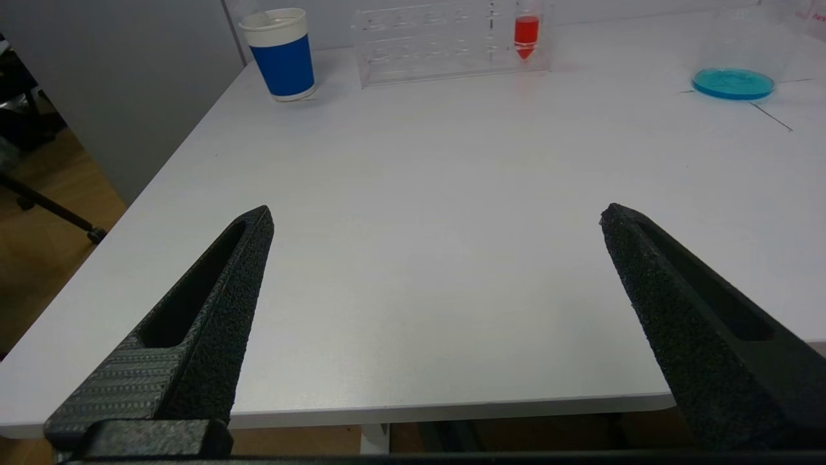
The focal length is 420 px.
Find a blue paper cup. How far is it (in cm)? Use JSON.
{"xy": [273, 28], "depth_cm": 46.1}
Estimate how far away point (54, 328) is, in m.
0.28
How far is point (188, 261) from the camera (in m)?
0.32
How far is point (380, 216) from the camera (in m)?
0.33
